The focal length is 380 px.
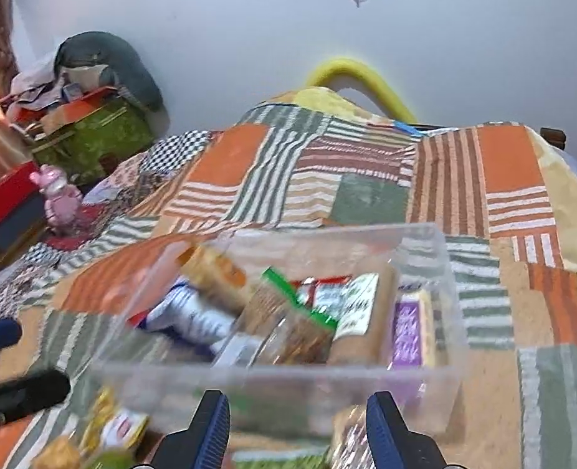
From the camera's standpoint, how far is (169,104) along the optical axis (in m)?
1.761

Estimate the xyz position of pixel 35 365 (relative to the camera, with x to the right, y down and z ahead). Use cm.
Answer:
(-31.7, 14.5, 38.3)

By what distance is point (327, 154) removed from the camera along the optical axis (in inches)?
26.13

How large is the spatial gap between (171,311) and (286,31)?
57.15 inches

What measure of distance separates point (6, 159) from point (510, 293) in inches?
79.27

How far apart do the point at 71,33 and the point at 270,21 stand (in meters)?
1.088

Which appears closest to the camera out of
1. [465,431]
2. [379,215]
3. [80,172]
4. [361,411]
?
[361,411]

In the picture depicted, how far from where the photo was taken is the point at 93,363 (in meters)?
0.241

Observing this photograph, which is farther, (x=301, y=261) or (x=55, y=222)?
(x=55, y=222)

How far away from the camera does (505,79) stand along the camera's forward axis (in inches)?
49.85

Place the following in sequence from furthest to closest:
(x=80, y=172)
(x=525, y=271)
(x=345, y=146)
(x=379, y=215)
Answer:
1. (x=80, y=172)
2. (x=345, y=146)
3. (x=379, y=215)
4. (x=525, y=271)

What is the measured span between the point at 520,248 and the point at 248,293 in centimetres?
36.8

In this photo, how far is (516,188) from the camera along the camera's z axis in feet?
1.694

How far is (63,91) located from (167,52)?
1.678 feet

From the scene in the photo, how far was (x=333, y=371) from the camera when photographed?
0.655 feet

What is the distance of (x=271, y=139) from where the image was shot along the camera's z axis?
765 mm

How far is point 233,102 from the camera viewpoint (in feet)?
5.515

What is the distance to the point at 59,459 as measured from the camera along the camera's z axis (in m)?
0.230

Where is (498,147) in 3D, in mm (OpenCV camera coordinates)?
(359, -167, 590)

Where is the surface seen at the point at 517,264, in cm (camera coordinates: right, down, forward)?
(25.4, 2.3, 37.5)

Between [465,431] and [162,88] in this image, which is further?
[162,88]

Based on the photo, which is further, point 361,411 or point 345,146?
point 345,146

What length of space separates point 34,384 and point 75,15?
2.124 meters
